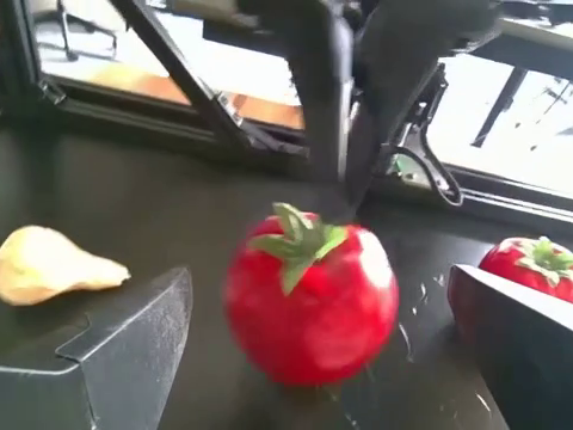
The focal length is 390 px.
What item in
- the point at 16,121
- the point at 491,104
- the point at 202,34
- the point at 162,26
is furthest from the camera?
the point at 491,104

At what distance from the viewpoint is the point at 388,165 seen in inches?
15.82

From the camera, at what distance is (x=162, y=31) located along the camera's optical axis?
34.1cm

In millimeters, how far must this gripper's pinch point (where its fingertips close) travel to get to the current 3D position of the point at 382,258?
51

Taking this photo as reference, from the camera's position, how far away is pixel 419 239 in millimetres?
361

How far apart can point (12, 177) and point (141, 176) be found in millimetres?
101

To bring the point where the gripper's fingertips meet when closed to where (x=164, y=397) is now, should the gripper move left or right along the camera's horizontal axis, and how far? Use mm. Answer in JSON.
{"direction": "left", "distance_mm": 40}

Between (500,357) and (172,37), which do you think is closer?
(500,357)

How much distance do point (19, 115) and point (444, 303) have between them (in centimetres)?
43.5

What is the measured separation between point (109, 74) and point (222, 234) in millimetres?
303

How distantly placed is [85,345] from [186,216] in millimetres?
268

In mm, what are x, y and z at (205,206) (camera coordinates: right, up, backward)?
(-70, 8, -340)

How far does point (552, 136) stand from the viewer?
113.24 inches

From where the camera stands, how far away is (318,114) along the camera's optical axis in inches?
5.09

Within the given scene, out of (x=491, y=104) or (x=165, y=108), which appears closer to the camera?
(x=165, y=108)

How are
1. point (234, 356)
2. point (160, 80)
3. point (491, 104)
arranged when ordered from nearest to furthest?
point (234, 356), point (160, 80), point (491, 104)

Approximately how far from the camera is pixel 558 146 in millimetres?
2760

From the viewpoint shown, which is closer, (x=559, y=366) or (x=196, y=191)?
(x=559, y=366)

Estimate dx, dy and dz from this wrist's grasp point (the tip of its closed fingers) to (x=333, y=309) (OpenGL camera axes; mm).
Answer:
(5, -14, -26)

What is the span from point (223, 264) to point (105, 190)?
0.423ft

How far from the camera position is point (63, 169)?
343 millimetres

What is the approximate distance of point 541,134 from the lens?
2.93 meters

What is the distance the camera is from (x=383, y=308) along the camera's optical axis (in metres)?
0.14

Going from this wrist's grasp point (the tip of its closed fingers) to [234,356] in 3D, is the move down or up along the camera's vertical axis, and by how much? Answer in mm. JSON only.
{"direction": "down", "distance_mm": 66}

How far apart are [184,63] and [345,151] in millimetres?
266

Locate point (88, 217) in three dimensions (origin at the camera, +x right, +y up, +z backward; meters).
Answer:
(-0.153, -0.002, -0.302)

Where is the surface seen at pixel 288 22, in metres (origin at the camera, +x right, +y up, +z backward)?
(0.001, 0.056, -0.112)
